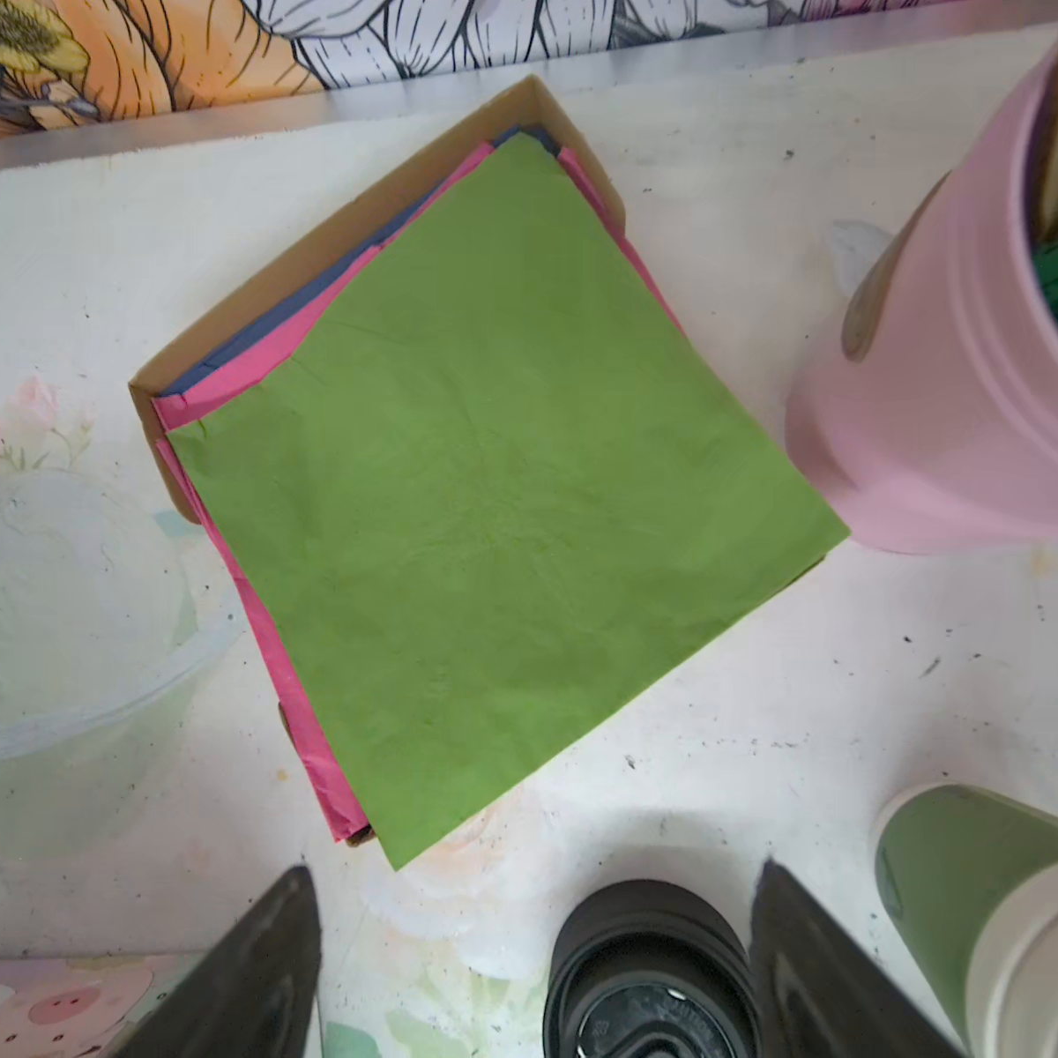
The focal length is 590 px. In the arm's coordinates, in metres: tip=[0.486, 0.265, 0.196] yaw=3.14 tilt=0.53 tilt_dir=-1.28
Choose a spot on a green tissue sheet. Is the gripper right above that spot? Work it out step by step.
Green tissue sheet: pixel (491, 513)
Spot straight below the gripper: (585, 723)
Error right in the picture ≈ -0.038 m
Error up in the picture ≈ 0.073 m
Picture right, in the arm's axes = (cos(yaw), sin(yaw)) = (cos(3.14), sin(3.14)) = (-1.000, 0.002)
Picture up, in the arm's axes = (-sin(yaw), cos(yaw)) = (-0.002, -1.000)
Move = error right × picture right + error up × picture up = -0.038 × (-1.000, 0.002) + 0.073 × (-0.002, -1.000) = (0.038, -0.073) m
New position = tip + move = (0.486, 0.265) + (0.038, -0.073) = (0.524, 0.192) m
Length of the move = √(0.038² + (-0.073)²) = 0.082 m
Lined up (within 0.02 m)? 0.082 ≥ 0.02, so no
